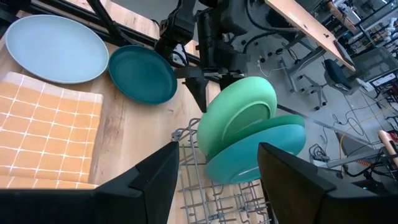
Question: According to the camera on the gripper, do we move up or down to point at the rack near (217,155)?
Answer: down

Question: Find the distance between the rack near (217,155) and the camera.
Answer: 41.6 centimetres

